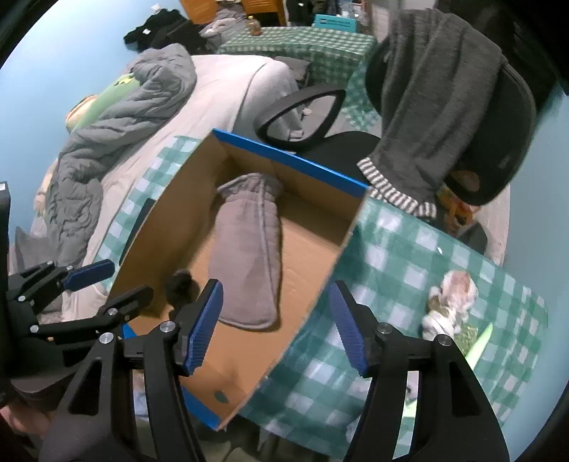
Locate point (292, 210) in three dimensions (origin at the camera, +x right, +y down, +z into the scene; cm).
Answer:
(2.7, -3.1, 33.3)

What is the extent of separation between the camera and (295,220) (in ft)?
1.075

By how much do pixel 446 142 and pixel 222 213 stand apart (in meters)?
0.514

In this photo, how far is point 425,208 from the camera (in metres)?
0.471

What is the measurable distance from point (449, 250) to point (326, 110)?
4.332 feet

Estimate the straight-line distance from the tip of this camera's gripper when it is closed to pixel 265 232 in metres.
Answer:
0.166

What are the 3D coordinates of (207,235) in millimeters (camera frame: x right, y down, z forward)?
(-114, 7, 357)

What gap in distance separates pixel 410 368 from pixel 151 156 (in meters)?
1.069

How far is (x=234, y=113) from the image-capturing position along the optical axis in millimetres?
851

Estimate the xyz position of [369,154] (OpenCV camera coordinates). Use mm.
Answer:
(282, -230, 588)

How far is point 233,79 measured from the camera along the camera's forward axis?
0.889m

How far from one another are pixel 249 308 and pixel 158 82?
3.334ft

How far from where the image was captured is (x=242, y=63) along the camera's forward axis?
93.9 centimetres

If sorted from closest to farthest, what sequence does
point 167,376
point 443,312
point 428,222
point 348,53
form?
point 167,376 → point 443,312 → point 428,222 → point 348,53

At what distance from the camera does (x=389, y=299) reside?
26.6 centimetres

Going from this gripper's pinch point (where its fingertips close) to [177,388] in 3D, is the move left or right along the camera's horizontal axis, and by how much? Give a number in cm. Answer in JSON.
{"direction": "left", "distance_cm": 3.2}

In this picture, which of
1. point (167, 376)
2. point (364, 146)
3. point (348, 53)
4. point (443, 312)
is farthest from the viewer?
point (348, 53)

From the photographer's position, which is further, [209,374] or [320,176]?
[209,374]

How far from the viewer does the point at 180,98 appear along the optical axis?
871 millimetres

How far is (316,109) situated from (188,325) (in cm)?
152.5

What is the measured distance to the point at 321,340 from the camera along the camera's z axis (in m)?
0.270

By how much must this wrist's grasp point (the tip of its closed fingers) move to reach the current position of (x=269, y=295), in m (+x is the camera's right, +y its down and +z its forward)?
(-0.009, 0.048, 0.150)

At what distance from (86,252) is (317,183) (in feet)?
3.693

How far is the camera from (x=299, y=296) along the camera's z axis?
0.294m

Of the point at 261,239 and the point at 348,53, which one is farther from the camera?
the point at 348,53

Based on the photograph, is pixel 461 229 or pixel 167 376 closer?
pixel 167 376

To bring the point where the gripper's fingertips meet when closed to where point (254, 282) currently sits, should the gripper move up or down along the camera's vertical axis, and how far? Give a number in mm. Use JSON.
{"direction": "down", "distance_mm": 31}
